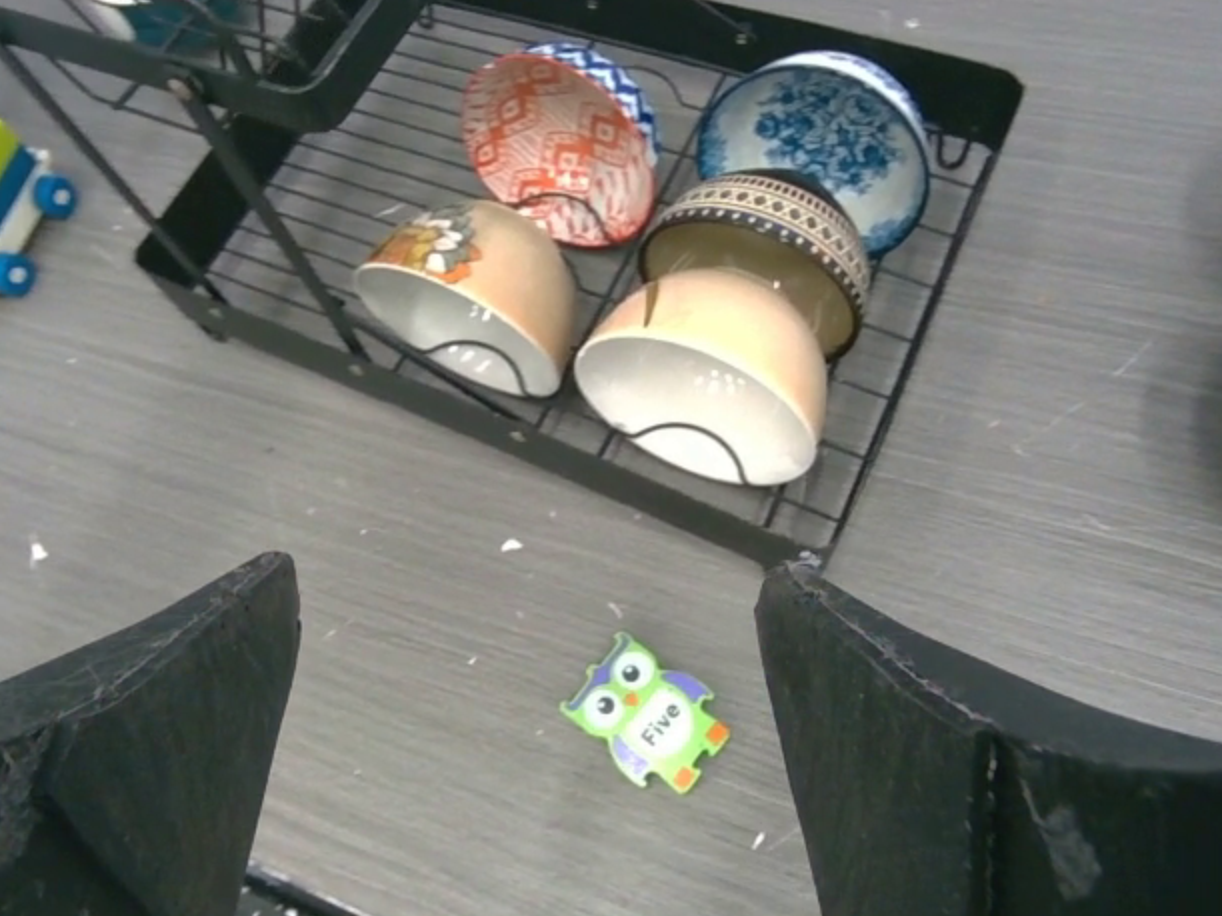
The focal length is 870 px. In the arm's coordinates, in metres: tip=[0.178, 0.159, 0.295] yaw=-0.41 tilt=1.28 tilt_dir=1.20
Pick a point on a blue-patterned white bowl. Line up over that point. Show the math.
Blue-patterned white bowl: at (575, 55)
Spot straight below the gripper: (627, 745)
Gap right in the picture ≈ -0.004 m
Gap up in the picture ≈ 0.313 m
Picture right, in the arm's axes = (cos(yaw), sin(yaw)) = (cos(-0.41), sin(-0.41)) = (0.917, -0.399)
Picture up, in the arm's axes = (-sin(yaw), cos(yaw)) = (0.399, 0.917)
Move = gap right * picture right + gap up * picture up = -0.004 * (0.917, -0.399) + 0.313 * (0.399, 0.917) = (0.121, 0.289) m
New position = tip + move = (0.178, 0.159) + (0.121, 0.289) = (0.299, 0.448) m
Length of the move = sqrt(0.121^2 + 0.289^2) = 0.313 m
Lined up already (within 0.02 m)? 0.313 >= 0.02, so no
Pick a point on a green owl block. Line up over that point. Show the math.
Green owl block: at (639, 705)
Spot straight below the gripper: (627, 745)
Gap right in the picture ≈ 0.006 m
Gap up in the picture ≈ 0.018 m
Picture right, in the arm's axes = (cos(yaw), sin(yaw)) = (cos(-0.41), sin(-0.41)) = (0.917, -0.399)
Picture up, in the arm's axes = (-sin(yaw), cos(yaw)) = (0.399, 0.917)
Move = gap right * picture right + gap up * picture up = 0.006 * (0.917, -0.399) + 0.018 * (0.399, 0.917) = (0.013, 0.014) m
New position = tip + move = (0.178, 0.159) + (0.013, 0.014) = (0.191, 0.173) m
Length of the move = sqrt(0.013^2 + 0.014^2) = 0.019 m
Lined up already (within 0.02 m)? 0.019 < 0.02, so yes
